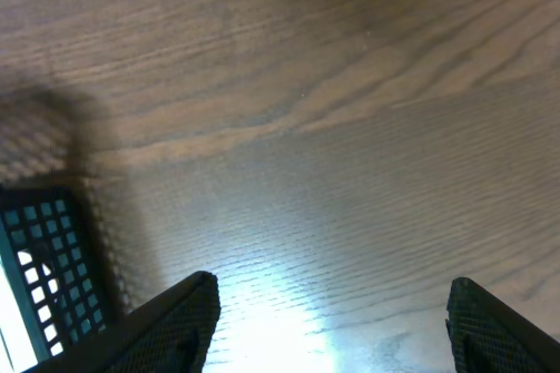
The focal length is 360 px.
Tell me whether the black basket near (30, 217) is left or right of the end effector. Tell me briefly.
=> Going by the photo, left.
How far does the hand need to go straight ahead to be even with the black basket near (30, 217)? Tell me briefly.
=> About 0.120 m, forward only.
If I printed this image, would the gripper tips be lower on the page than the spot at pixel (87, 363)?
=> No.
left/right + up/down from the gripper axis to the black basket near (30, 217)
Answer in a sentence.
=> Move 0.190 m left and 0.049 m down.
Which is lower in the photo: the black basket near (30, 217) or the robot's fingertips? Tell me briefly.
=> The robot's fingertips are lower in the photo.
